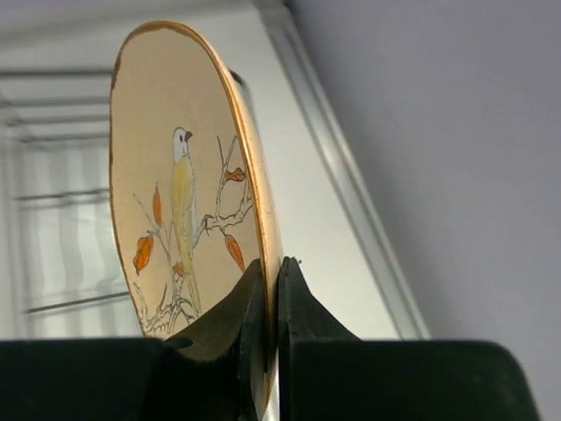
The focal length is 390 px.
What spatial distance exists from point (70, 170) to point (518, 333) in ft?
1.611

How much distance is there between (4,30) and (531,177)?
0.548m

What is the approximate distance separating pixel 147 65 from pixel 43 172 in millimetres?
291

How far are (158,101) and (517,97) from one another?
270 millimetres

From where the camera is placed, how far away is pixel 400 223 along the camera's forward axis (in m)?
0.490

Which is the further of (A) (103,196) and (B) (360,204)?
(B) (360,204)

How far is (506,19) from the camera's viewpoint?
11.33 inches

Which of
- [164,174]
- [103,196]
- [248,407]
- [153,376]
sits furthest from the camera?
[103,196]

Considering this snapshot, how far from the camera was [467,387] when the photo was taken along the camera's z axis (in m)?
0.030

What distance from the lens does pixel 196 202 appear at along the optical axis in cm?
19.2

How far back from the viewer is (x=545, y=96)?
0.926ft

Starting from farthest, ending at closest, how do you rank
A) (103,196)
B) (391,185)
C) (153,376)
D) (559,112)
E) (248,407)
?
1. (391,185)
2. (103,196)
3. (559,112)
4. (248,407)
5. (153,376)

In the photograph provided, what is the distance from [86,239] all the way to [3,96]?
17.5 centimetres

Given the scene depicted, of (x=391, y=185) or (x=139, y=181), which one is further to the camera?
(x=391, y=185)

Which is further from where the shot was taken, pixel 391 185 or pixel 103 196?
pixel 391 185

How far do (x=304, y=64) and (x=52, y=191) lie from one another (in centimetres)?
34.5

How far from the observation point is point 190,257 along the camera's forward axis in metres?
0.208

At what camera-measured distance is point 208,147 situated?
0.174 meters

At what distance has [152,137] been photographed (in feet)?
0.677

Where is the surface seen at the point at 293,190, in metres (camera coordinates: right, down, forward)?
(0.017, -0.025, 0.490)

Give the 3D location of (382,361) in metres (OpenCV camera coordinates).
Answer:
(0.008, 0.012, 0.032)

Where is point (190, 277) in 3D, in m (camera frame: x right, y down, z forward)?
(-0.048, 0.036, 0.211)

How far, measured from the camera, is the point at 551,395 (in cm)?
37.4
